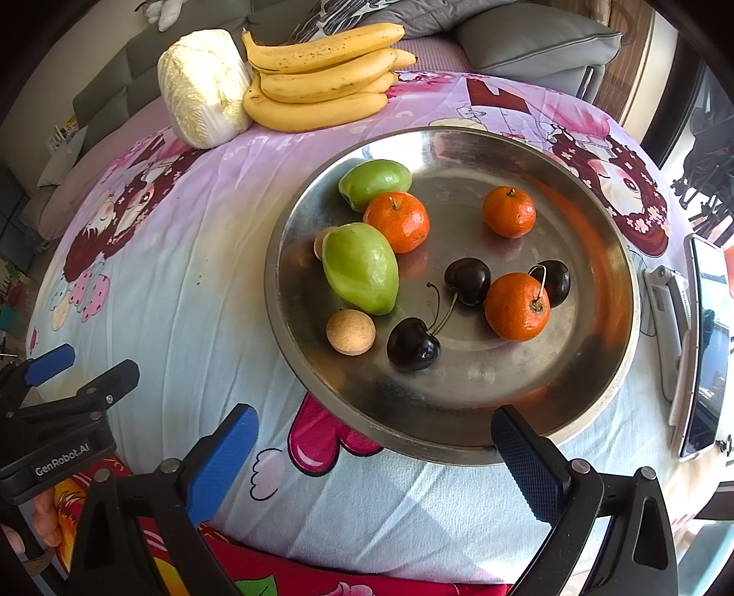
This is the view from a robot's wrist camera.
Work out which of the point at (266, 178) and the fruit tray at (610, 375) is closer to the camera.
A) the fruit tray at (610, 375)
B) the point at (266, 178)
A)
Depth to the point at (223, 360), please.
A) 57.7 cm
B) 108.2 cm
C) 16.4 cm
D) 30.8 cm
C)
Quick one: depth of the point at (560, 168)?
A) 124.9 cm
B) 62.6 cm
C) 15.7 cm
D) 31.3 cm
C)
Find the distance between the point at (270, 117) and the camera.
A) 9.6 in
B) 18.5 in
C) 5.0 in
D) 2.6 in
A)
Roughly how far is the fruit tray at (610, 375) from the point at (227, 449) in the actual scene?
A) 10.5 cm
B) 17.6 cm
B)
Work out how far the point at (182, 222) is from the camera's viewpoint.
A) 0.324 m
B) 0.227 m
B)
